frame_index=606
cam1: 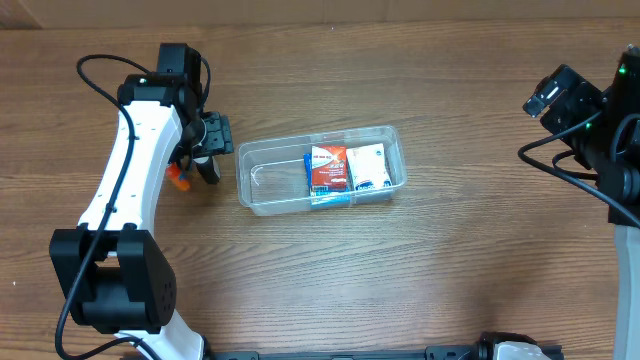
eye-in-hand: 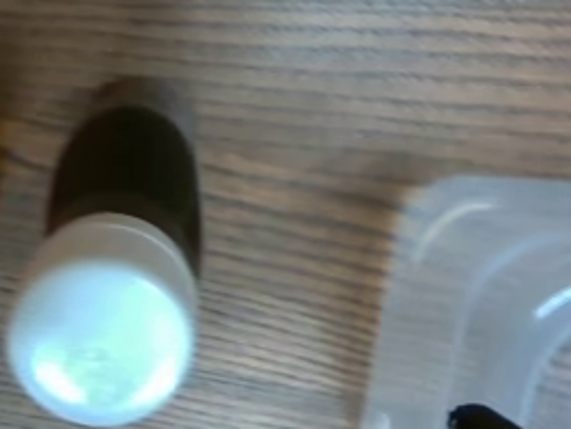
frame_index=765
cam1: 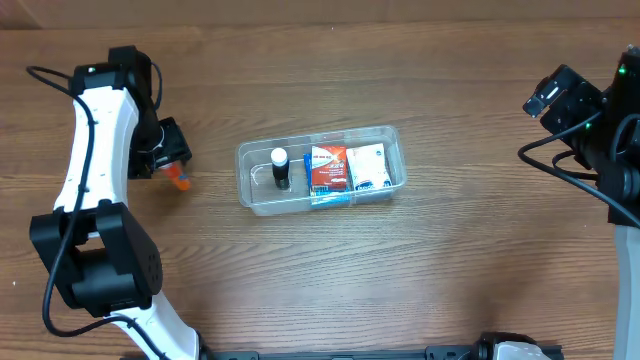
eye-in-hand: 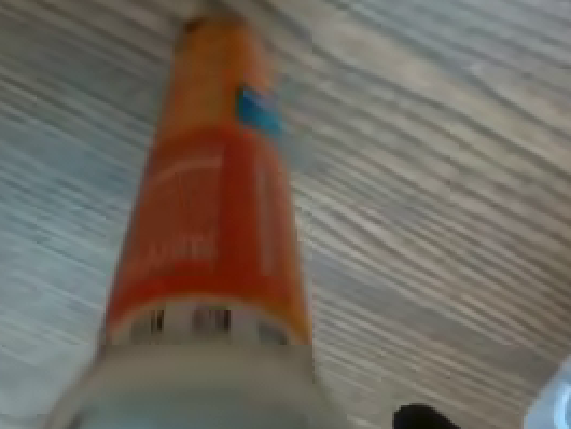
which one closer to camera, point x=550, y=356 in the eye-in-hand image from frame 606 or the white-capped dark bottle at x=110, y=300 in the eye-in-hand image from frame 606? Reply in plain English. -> The white-capped dark bottle at x=110, y=300 in the eye-in-hand image from frame 606 is the nearer one.
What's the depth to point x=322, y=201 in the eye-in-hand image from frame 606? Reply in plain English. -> I'd say 0.220 m.
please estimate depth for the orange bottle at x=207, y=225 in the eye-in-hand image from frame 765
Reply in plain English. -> It's about 0.094 m away.
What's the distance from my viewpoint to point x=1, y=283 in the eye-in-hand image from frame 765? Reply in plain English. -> The depth is 0.221 m.
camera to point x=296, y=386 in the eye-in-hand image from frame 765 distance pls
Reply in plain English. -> Estimated at 0.070 m.
